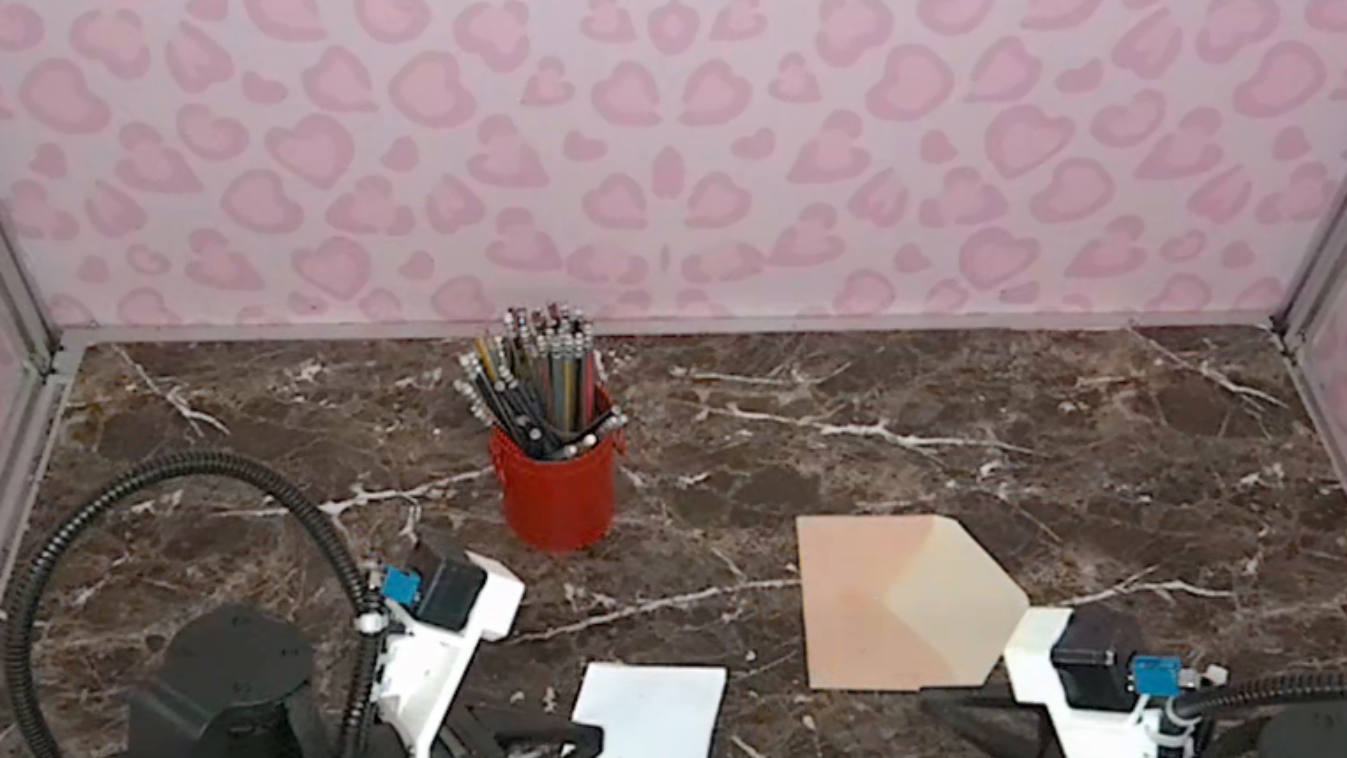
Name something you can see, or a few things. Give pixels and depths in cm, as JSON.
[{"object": "red pencil cup", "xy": [555, 516], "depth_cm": 107.9}]
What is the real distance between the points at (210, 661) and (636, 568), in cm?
57.8
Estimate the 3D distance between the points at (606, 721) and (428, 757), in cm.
10.6
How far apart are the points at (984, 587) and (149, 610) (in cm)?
66.4
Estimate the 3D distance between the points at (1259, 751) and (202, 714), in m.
0.39
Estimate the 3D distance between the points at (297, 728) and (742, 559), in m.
0.60
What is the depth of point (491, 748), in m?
0.58
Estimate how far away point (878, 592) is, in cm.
105.2
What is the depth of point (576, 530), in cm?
107.3
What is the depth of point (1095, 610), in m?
1.04
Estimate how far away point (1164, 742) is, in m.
0.53
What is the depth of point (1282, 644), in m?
1.02
